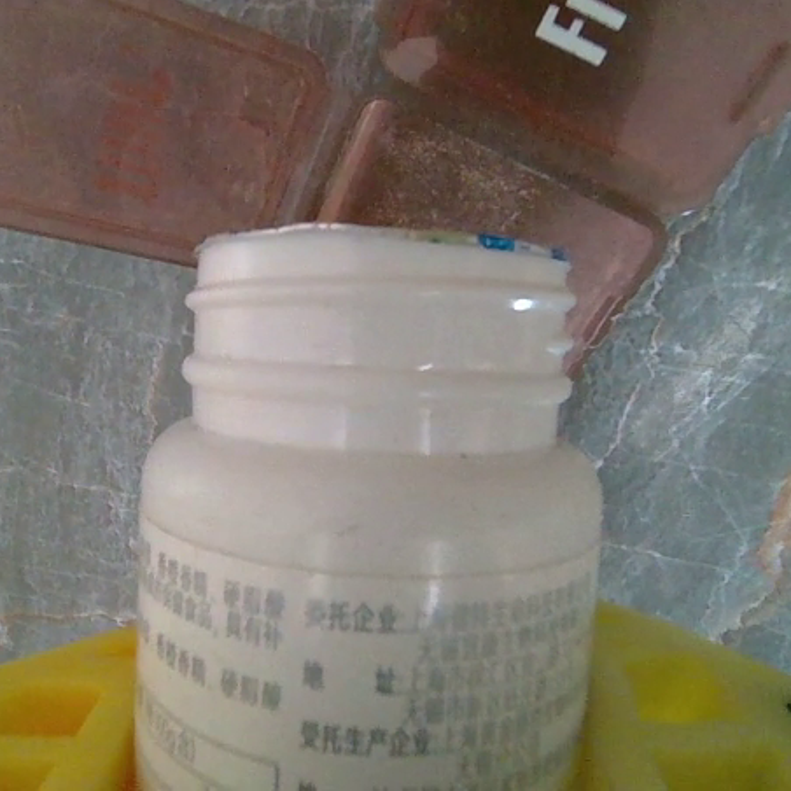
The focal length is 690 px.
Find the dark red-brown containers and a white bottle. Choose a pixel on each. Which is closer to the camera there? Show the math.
Dark red-brown containers: pixel (487, 179), depth ≈ 7.8 cm
White bottle: pixel (373, 529), depth ≈ 5.7 cm
Compare the depths: 5.7 < 7.8
Answer: white bottle
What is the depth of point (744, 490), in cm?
11.0
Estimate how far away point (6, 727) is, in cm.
7.0
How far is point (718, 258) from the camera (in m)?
0.095
